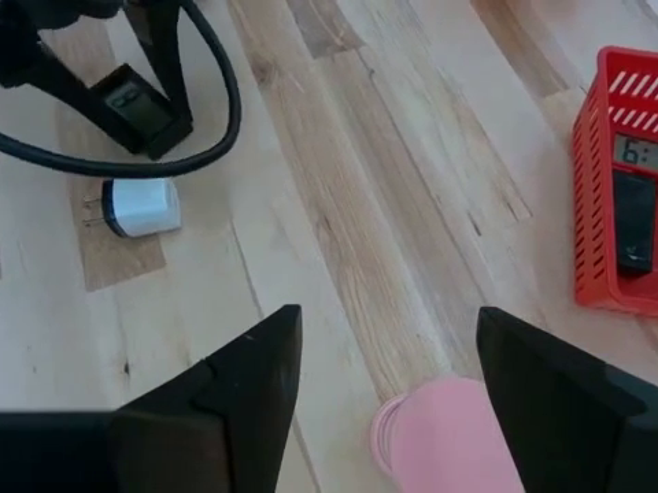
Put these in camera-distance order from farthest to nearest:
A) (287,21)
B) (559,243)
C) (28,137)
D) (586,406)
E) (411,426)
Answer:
(287,21) > (28,137) > (559,243) > (411,426) > (586,406)

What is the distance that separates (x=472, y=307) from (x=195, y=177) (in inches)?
7.35

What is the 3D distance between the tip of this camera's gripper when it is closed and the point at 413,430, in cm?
5.0

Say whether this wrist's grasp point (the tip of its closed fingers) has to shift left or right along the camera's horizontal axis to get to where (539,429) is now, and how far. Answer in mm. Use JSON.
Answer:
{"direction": "right", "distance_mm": 21}

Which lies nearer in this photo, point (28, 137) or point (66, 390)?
point (66, 390)

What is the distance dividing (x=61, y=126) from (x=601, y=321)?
358 mm

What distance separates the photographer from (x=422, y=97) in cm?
30.4

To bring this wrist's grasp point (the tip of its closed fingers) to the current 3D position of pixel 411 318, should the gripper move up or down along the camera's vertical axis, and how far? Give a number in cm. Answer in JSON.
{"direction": "down", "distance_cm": 2.2}

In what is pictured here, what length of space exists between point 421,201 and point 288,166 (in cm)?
8.7

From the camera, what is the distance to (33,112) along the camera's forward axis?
0.997ft

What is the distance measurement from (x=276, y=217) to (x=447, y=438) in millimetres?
172

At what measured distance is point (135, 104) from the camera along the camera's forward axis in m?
0.289

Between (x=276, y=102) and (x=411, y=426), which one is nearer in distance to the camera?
(x=411, y=426)

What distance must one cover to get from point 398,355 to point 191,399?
19.2 centimetres

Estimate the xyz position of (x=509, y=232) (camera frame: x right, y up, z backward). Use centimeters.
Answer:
(11.0, 0.9, -26.7)

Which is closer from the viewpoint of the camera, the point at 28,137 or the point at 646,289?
the point at 646,289

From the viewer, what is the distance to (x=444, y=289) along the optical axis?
0.255 meters

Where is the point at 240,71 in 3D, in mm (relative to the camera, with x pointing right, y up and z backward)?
(-61, 122, -314)

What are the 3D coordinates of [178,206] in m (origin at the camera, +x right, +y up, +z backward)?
(-0.090, 0.024, -0.271)

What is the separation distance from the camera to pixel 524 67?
312 millimetres

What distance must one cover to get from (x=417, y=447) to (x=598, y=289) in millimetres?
141

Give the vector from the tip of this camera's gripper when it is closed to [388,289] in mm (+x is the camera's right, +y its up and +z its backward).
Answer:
(19, -6, -147)

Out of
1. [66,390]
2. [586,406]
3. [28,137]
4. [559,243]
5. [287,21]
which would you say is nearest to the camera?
[586,406]

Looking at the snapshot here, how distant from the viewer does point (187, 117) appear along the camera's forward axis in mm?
289

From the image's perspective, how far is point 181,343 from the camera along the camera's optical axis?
24.7 cm

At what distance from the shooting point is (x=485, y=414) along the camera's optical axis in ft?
0.455

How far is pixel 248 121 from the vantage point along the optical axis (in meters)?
0.299
